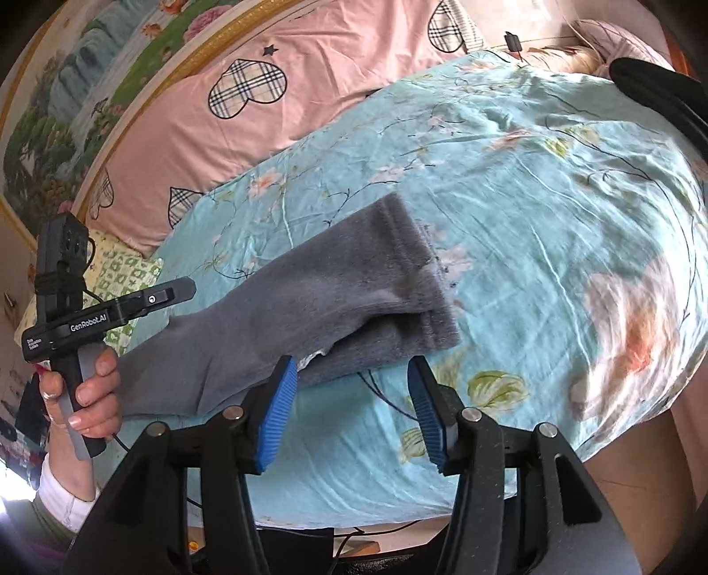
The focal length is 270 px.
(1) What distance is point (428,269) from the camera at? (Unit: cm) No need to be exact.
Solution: approx. 15 cm
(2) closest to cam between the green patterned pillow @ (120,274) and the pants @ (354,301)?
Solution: the pants
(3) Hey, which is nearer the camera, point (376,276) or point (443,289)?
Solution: point (443,289)
